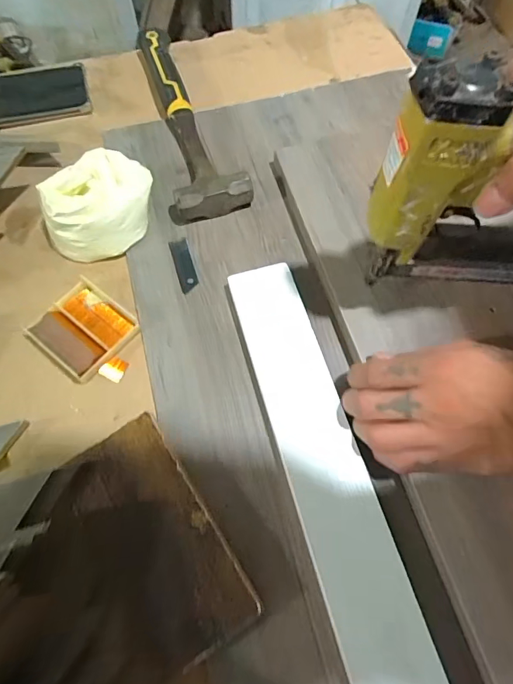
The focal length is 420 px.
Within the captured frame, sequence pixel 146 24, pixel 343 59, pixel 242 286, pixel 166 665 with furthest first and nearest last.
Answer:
pixel 146 24
pixel 343 59
pixel 242 286
pixel 166 665

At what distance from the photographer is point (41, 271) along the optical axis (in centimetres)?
39.1

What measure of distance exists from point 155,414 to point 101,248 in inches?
6.39

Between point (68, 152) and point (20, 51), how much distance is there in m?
1.45

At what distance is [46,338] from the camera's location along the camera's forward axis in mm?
341

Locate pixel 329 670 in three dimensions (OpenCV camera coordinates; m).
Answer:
(0.044, 0.199, 0.255)

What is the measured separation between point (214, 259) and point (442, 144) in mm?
223

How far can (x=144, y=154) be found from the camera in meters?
0.44

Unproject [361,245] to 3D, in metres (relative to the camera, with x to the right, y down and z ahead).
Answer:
(0.091, -0.083, 0.367)

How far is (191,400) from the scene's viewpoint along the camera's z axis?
327mm

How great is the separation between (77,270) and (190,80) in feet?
0.97

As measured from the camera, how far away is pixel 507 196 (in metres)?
0.22

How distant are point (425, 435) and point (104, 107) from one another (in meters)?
0.48

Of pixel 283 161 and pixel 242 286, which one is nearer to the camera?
pixel 242 286

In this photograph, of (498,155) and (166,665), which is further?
(166,665)

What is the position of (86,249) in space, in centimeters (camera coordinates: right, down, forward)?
(-15.1, -8.2, 37.6)

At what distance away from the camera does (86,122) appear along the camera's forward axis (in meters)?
0.47

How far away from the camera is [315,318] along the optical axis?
1.175ft

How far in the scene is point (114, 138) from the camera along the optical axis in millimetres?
450

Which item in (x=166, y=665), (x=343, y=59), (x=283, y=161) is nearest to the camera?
(x=166, y=665)

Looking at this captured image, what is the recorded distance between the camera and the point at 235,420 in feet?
1.05

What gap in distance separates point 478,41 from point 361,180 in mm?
2056

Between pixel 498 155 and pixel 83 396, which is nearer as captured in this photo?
pixel 498 155
